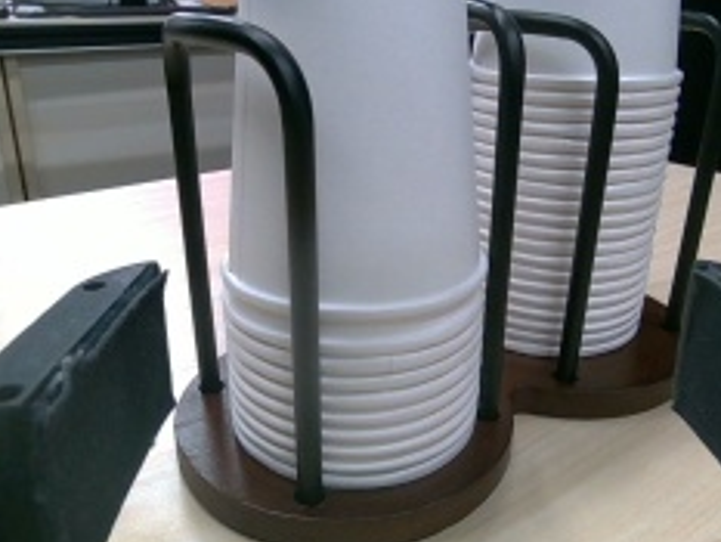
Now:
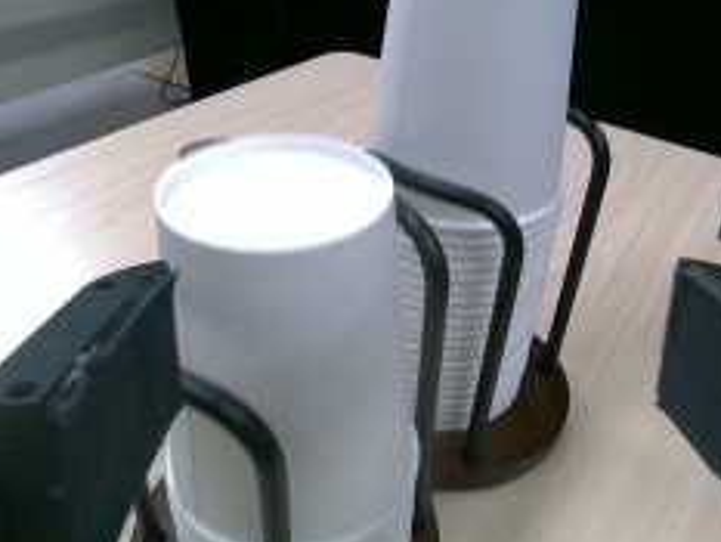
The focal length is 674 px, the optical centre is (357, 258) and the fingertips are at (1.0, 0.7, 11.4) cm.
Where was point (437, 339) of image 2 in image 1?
[513, 150]
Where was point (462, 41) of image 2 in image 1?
out of view
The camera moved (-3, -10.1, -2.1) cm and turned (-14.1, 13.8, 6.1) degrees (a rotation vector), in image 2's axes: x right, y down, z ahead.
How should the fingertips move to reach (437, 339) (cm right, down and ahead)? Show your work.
In image 1: (513, 150)
Lens distortion: small
With the camera's turn undone = (513, 150) rotated by (14.1, -13.8, -6.1) degrees = (331, -35)
Parallax in y = -35 - 339 = -374 px
Pixels from centre = -35 - 258 = -293 px
Depth = (focal length * move down - pixels from centre * move ahead) / parallax = (674 * (-10.1) - (-293) * (-2.1)) / (-374) = (-6807.4 - 615.3) / (-374) = -7422.7 / (-374) = 19.8 cm
Right of the camera = (x - centre x) * depth / focal length = (437 - 357) * 19.8 / 674 = 2.4 cm
Down from the camera = (y - centre y) * depth / focal length = (339 - 258) * 19.8 / 674 = 2.4 cm
Offset = (right, down, depth) - fingertips = (2.4, 2.4, 19.8) - (1.0, 0.7, 11.4) = (1.4, 1.7, 8.4) cm
Is that point where the fingertips would close? no
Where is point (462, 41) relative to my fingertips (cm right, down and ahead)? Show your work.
In image 1: out of view, so can't triangulate
Depth by eye ≈ 19.4 cm
Right of the camera = (x - centre x) * depth / focal length = (462 - 357) * 19.4 / 674 = 3.0 cm
Down from the camera = (y - centre y) * depth / focal length = (41 - 258) * 19.4 / 674 = -6.2 cm
Offset = (right, down, depth) - fingertips = (3.0, -6.2, 19.4) - (1.0, 0.7, 11.4) = (2.0, -6.9, 8.0) cm
Is that point where the fingertips would close? no
